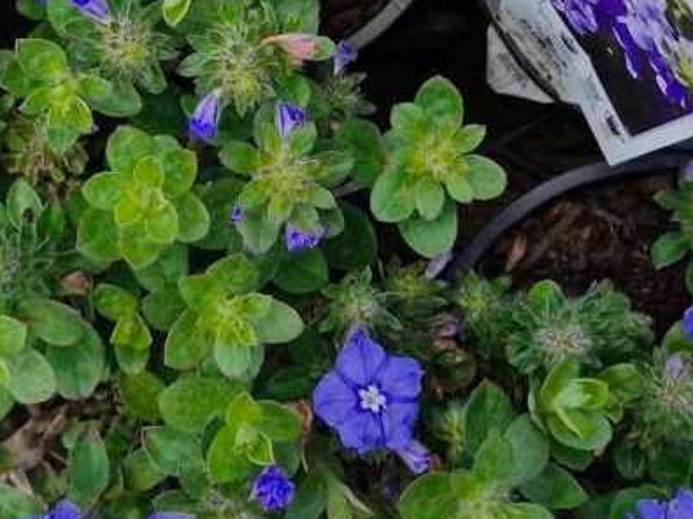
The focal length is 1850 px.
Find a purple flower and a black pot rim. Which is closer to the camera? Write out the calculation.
Purple flower: pixel (369, 395), depth ≈ 40.0 cm
Black pot rim: pixel (562, 190), depth ≈ 47.0 cm
Compare the depths: 40.0 < 47.0
Answer: purple flower
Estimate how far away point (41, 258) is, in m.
0.432
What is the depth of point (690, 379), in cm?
41.8
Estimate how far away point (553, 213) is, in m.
0.479
